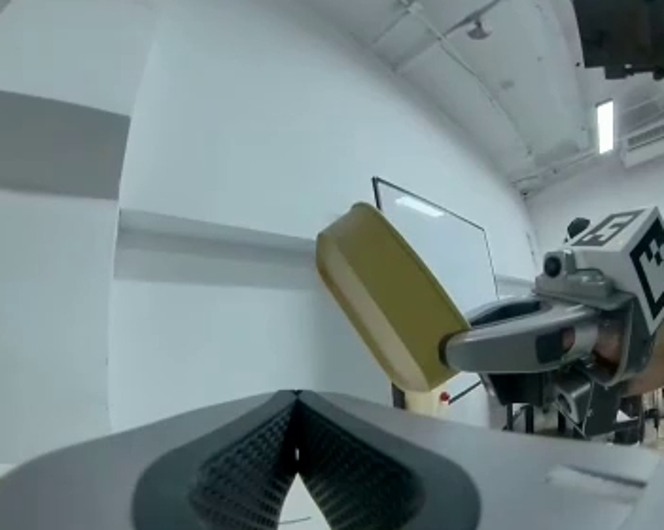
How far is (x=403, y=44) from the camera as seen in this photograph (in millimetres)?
1710

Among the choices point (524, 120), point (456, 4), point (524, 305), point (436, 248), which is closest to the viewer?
point (524, 305)

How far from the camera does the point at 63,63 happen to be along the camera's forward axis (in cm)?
35.4

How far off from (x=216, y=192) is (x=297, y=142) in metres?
0.426

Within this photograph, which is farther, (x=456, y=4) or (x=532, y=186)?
(x=532, y=186)

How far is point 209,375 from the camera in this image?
76.8cm

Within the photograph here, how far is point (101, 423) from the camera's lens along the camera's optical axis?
0.425 metres

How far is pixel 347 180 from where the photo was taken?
3.826 ft

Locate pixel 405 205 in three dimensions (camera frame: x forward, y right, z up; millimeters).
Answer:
(1132, 300, 238)

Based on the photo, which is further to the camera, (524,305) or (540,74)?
(540,74)

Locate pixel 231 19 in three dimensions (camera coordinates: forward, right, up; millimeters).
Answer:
(946, -408, 1069)

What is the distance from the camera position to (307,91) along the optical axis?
1148mm

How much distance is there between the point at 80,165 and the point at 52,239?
169 mm

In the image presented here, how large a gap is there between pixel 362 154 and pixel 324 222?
0.498m

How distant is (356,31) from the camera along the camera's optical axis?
1588 millimetres

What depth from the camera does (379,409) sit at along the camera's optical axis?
0.093 m

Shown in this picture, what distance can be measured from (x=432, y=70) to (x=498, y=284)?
1.862 metres

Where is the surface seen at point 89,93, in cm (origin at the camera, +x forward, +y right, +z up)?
(39.3, -47.5, 34.4)

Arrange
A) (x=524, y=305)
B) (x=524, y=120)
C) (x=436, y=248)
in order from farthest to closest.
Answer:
1. (x=524, y=120)
2. (x=436, y=248)
3. (x=524, y=305)

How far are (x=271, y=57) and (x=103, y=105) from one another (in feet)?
2.911

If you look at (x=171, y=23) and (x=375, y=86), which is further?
(x=375, y=86)

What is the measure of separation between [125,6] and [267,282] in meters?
0.948

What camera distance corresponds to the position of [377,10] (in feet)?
4.736
